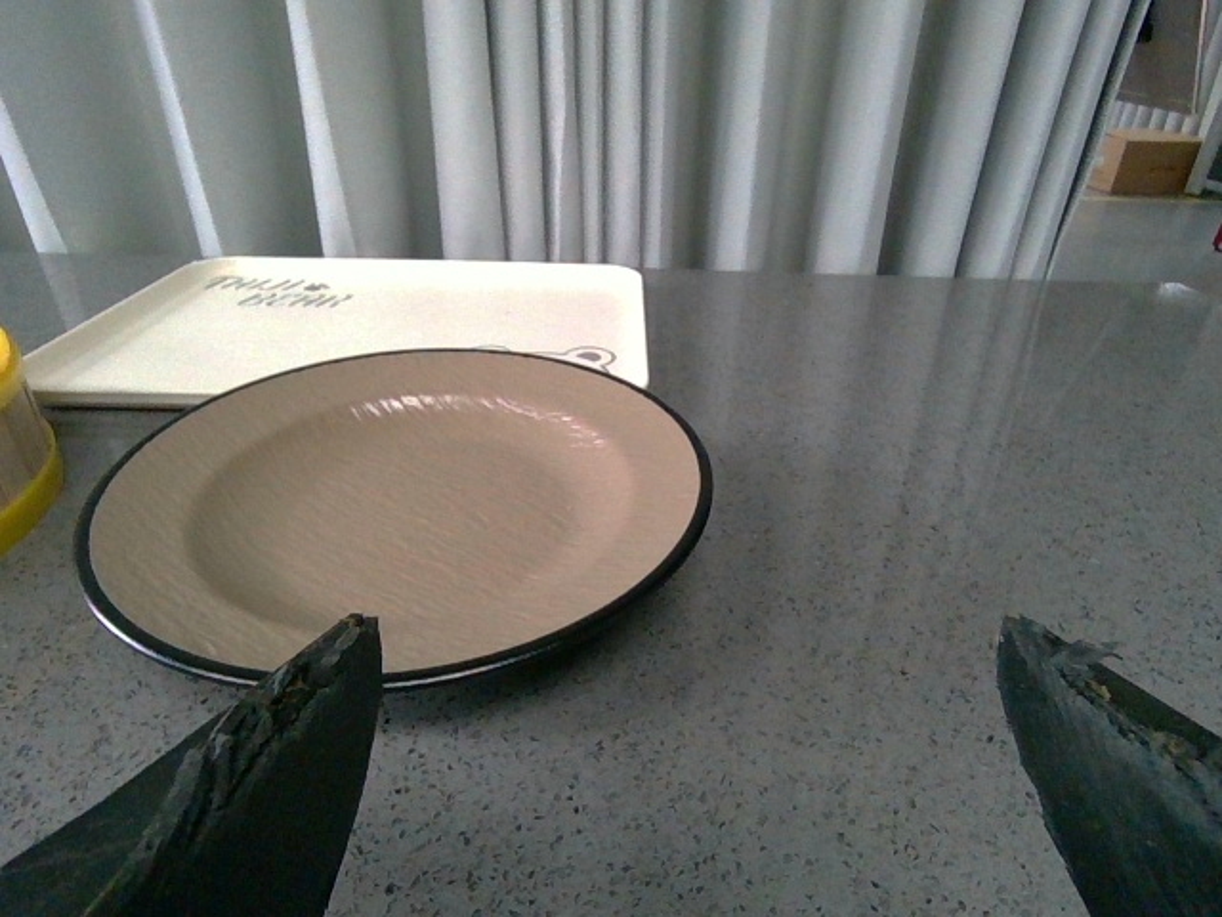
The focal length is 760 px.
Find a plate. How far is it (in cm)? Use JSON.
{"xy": [485, 501], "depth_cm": 32.4}
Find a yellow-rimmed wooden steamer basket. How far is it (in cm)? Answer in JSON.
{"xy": [31, 469], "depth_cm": 33.5}
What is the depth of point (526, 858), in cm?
20.7
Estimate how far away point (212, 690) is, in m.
0.257
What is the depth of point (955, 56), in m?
0.619
